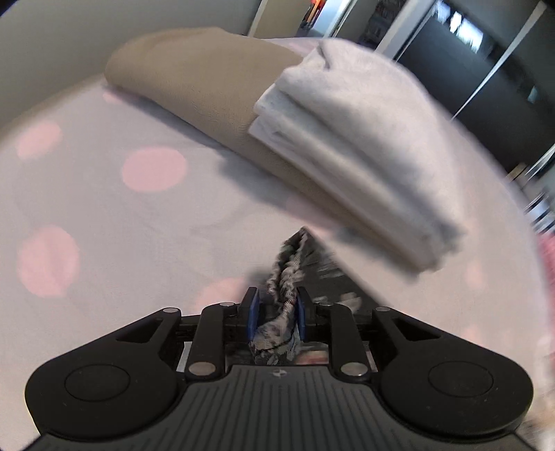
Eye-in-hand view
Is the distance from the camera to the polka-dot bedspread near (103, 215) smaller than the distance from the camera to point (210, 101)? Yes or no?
Yes
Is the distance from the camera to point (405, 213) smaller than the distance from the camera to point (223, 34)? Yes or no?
Yes
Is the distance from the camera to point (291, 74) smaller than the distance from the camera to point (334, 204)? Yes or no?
Yes
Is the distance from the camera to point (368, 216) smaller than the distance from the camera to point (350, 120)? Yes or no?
No
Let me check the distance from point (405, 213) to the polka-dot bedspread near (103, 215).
292 mm
